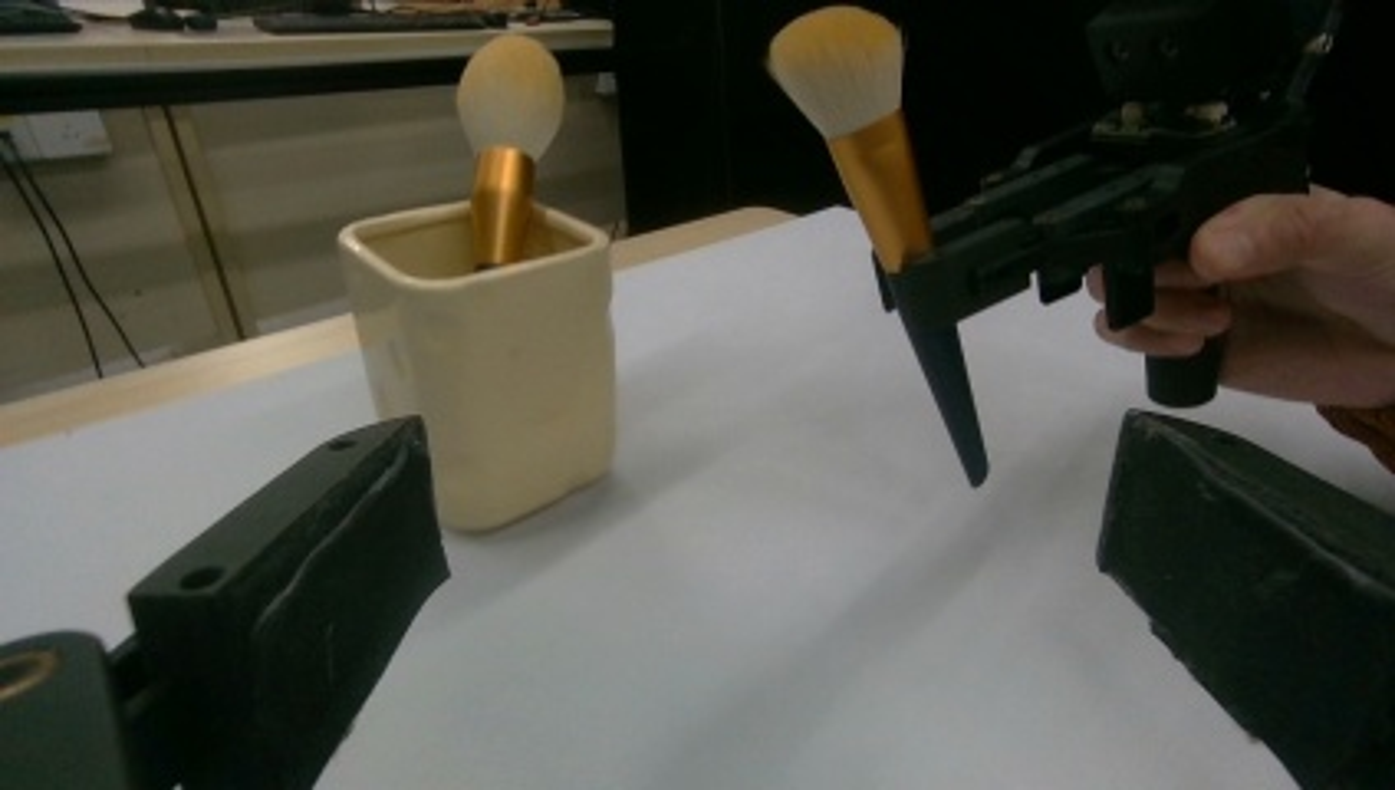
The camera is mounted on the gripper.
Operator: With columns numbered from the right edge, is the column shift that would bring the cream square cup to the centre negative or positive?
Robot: negative
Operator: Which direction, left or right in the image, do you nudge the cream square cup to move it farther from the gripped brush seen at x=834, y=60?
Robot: left
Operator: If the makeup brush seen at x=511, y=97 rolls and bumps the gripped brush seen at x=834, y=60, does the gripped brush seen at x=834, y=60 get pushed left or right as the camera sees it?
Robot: right
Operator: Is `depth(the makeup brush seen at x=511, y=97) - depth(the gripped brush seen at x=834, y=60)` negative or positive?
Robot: positive
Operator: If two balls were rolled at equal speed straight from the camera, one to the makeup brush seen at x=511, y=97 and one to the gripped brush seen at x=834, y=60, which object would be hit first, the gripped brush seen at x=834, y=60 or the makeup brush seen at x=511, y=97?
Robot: the gripped brush
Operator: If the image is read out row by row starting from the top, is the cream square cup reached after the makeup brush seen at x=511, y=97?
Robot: yes
